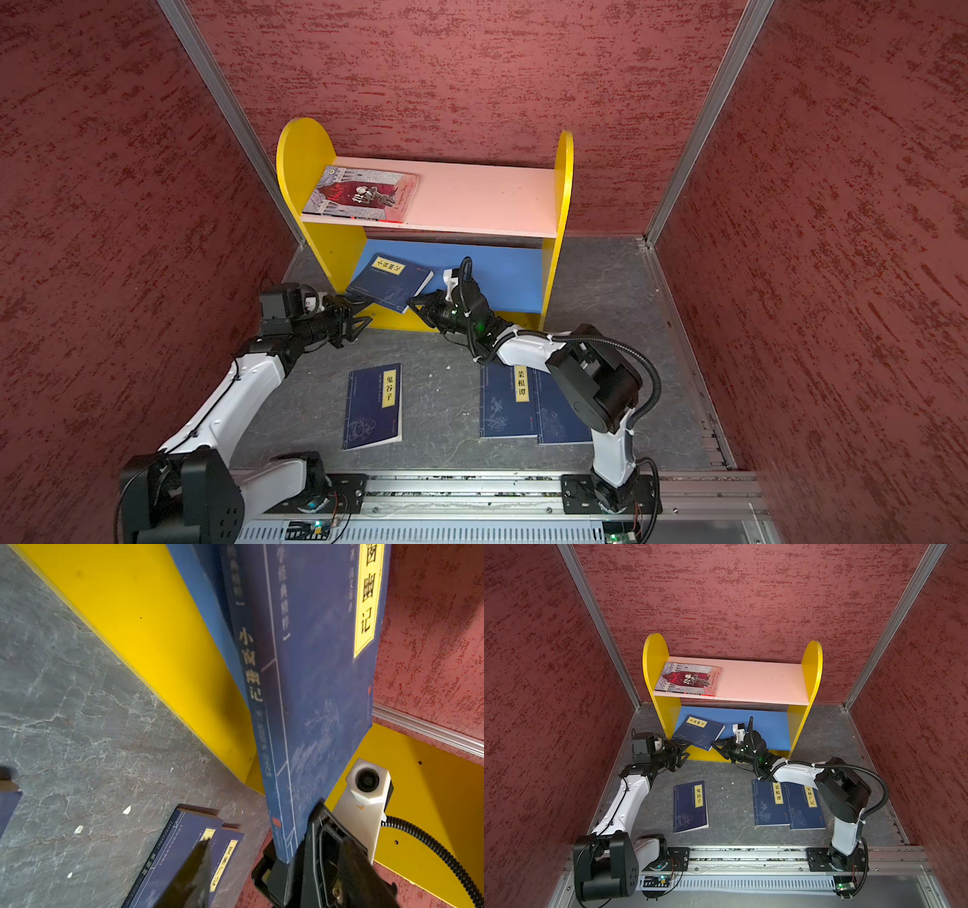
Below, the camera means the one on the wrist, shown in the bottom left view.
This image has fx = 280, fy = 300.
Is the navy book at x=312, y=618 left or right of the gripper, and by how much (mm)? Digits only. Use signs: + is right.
+16
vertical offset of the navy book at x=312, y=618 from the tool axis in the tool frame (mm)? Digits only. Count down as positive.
-62
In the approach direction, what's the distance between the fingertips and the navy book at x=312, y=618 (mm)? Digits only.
55
